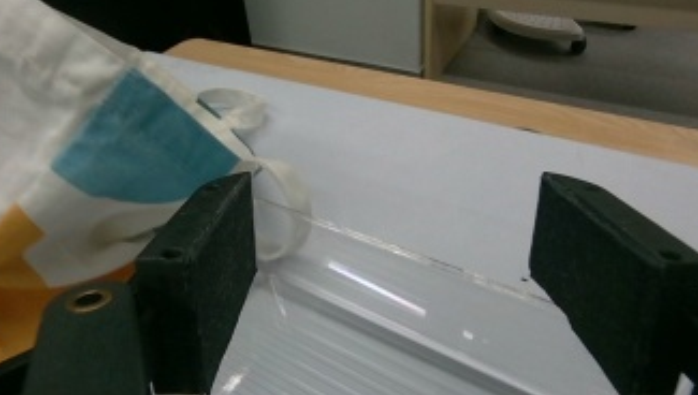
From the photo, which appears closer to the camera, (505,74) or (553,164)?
(553,164)

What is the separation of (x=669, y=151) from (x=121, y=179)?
46.8 cm

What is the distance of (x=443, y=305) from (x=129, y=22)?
59.70 inches

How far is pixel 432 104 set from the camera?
534 mm

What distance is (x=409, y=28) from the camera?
1561mm

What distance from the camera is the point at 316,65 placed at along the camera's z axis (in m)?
0.636

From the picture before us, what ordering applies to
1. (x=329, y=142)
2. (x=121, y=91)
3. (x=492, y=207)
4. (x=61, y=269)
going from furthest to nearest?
(x=329, y=142) → (x=492, y=207) → (x=61, y=269) → (x=121, y=91)

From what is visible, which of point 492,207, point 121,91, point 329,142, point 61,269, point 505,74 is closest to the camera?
point 121,91

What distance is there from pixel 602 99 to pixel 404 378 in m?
1.575

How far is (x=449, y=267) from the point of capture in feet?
1.107

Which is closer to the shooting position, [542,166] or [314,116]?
[542,166]

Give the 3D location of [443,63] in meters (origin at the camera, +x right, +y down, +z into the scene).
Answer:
(0.363, -0.515, 1.759)

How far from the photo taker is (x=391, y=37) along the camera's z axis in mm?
1611

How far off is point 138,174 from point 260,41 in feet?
5.843

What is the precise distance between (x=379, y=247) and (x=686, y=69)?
6.014ft

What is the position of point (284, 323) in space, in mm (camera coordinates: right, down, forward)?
(-43, 83, 315)

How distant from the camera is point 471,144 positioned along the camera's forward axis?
0.443 meters

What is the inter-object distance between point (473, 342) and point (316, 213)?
6.33 inches

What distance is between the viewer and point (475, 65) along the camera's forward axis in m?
1.797

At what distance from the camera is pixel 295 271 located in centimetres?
34.4

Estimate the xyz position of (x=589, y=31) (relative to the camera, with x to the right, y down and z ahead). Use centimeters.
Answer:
(102.1, -70.6, 192.4)

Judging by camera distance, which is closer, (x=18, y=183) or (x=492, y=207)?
(x=18, y=183)

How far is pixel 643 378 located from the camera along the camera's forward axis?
7.3 cm
